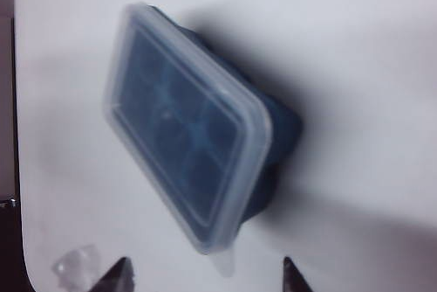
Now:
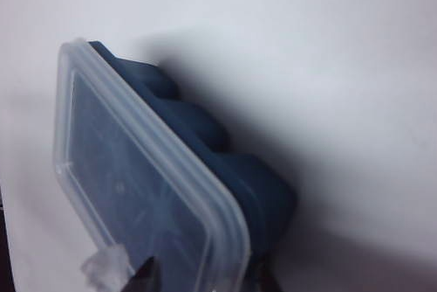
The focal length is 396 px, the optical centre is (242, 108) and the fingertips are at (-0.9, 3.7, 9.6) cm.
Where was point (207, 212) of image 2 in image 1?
[243, 114]
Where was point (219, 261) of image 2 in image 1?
[247, 147]
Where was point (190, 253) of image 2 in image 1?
[220, 156]
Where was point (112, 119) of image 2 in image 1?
[165, 61]
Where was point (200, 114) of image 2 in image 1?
[229, 65]
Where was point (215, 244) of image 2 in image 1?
[243, 134]
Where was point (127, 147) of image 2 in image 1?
[171, 85]
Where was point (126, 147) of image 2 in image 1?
[171, 85]
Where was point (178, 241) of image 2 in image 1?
[211, 151]
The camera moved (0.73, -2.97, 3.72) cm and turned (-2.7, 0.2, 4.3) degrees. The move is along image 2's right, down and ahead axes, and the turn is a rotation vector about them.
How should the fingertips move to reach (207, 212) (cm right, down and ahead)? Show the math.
Same point in image 1: (243, 114)
Lens distortion: small
With the camera's turn undone = (243, 114) rotated by (2.7, -0.2, -4.3) degrees = (241, 95)
Parallax in y = 95 - 212 = -117 px
Pixels from centre = 95 - 108 = -13 px
Depth = (focal length * move down - pixels from centre * move ahead) / parallax = (396 * (-2.97) - (-13) * 3.72) / (-117) = (-1176.12 - (-48.36)) / (-117) = -1127.76 / (-117) = 9.6 cm
Right of the camera = (x - centre x) * depth / focal length = (207 - 242) * 9.6 / 396 = -0.8 cm
Down from the camera = (y - centre y) * depth / focal length = (212 - 108) * 9.6 / 396 = 2.5 cm
From the fingertips = (right, down, depth) - fingertips = (-0.8, 2.5, 9.6) - (-0.9, 3.7, 9.6) = (0.1, -1.2, 0.0) cm
Would the fingertips close on that exact spot? maybe
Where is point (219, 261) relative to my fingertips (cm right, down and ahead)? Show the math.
Same point in image 1: (247, 147)
Lens distortion: small
With the camera's turn undone = (247, 147) rotated by (2.7, -0.2, -4.3) degrees = (248, 128)
Parallax in y = 128 - 261 = -133 px
Pixels from centre = 128 - 108 = 20 px
Depth = (focal length * move down - pixels from centre * move ahead) / parallax = (396 * (-2.97) - 20 * 3.72) / (-133) = (-1176.12 - 74.4) / (-133) = -1250.52 / (-133) = 9.4 cm
Right of the camera = (x - centre x) * depth / focal length = (219 - 242) * 9.4 / 396 = -0.5 cm
Down from the camera = (y - centre y) * depth / focal length = (261 - 108) * 9.4 / 396 = 3.6 cm
From the fingertips = (right, down, depth) - fingertips = (-0.5, 3.6, 9.4) - (-0.9, 3.7, 9.6) = (0.4, -0.1, -0.2) cm
Would the fingertips close on that exact spot? yes
